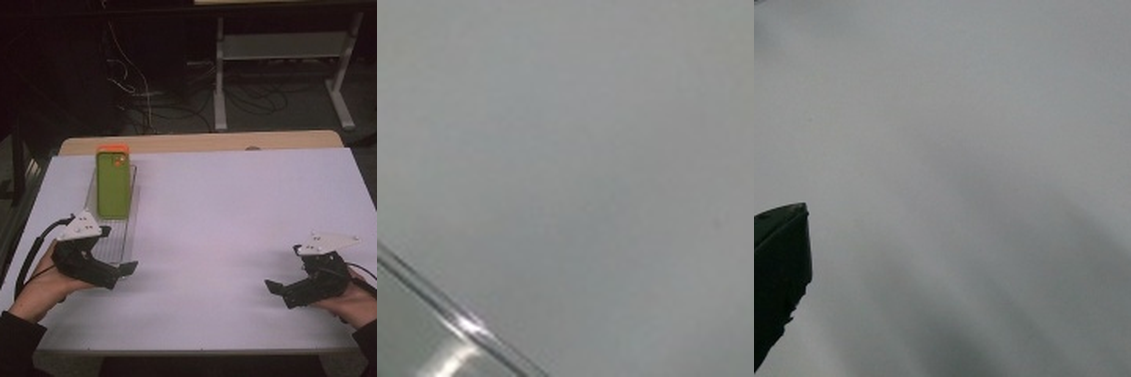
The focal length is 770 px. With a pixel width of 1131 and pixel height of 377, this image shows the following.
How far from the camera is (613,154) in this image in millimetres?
240

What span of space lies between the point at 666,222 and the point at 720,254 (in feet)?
0.059

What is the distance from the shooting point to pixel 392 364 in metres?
0.198

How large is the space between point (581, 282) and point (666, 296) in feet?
0.078

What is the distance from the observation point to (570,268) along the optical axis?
0.216 meters

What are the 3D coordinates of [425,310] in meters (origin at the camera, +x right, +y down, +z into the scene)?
(-0.038, 0.033, 0.208)

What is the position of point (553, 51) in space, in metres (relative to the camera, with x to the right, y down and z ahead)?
(-0.004, -0.047, 0.266)

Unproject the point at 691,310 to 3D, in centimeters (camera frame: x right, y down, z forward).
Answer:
(3.4, 3.3, 20.8)

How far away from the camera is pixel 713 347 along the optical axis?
203mm

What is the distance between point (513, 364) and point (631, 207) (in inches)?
2.36

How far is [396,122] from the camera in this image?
0.807 feet

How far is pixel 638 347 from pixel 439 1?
0.148m

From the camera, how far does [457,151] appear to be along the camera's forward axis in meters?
0.239

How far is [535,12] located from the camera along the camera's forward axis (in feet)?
0.910

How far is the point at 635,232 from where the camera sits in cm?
22.3

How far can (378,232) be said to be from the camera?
0.222 meters
